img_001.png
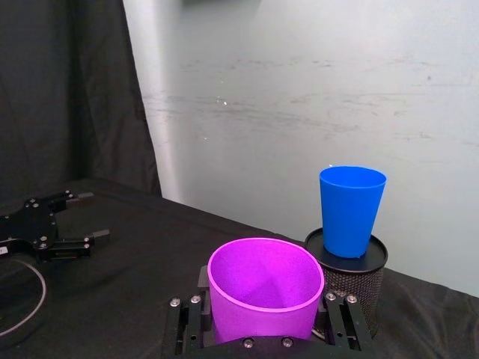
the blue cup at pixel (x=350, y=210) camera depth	27.0 cm
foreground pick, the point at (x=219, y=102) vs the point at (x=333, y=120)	The point at (x=333, y=120)
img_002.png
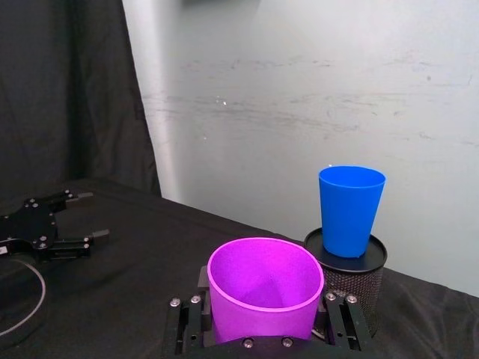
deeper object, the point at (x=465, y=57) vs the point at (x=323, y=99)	The point at (x=323, y=99)
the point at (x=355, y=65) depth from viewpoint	62.3 cm
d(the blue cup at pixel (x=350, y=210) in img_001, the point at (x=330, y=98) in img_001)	47.1 cm
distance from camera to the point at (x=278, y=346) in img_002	9.9 cm
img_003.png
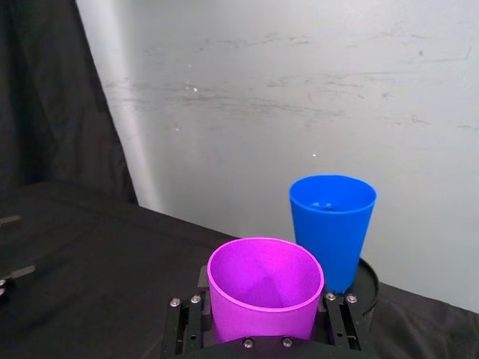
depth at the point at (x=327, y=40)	55.0 cm
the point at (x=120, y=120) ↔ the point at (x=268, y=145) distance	54.9 cm
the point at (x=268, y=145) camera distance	71.0 cm
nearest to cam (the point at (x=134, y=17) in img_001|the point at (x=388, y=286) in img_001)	The point at (x=388, y=286) in img_001
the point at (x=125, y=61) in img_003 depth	85.6 cm
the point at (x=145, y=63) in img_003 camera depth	81.9 cm
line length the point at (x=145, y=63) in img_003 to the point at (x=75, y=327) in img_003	69.5 cm
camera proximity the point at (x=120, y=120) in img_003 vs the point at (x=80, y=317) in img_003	The point at (x=80, y=317) in img_003
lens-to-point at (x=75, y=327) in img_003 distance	33.5 cm
